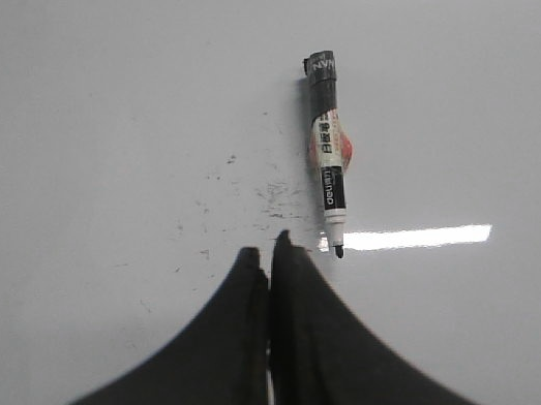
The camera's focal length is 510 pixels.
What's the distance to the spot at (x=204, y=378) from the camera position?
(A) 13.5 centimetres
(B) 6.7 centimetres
(B)
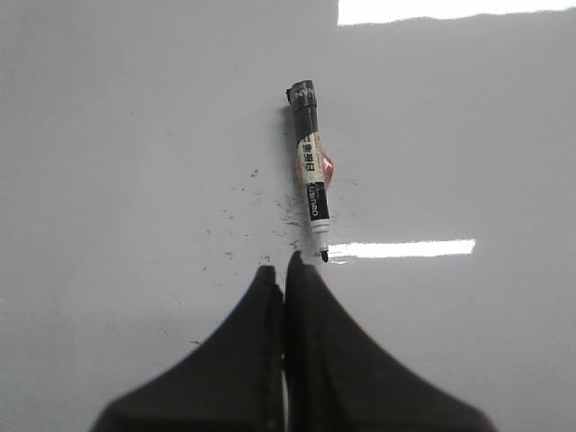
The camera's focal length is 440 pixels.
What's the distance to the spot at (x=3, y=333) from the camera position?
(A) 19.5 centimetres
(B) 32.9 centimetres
(B)
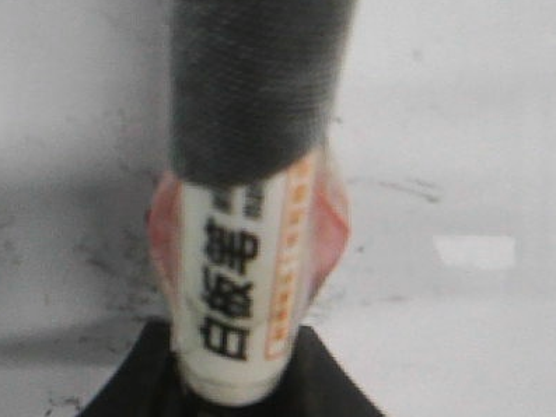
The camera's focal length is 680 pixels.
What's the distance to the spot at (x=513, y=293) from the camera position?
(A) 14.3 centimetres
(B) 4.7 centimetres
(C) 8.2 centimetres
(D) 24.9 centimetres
(A)
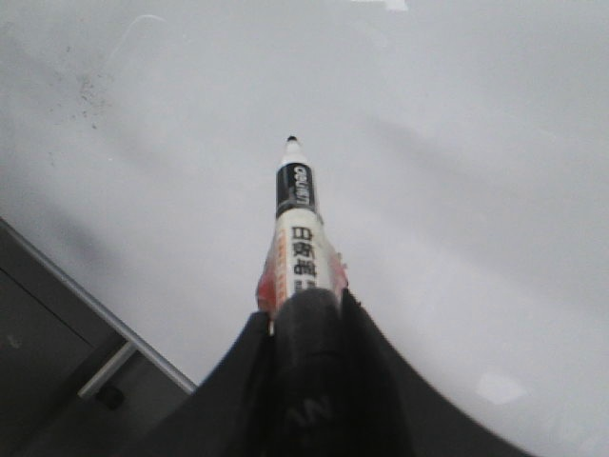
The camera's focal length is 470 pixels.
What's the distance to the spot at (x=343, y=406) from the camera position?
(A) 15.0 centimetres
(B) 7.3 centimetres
(B)
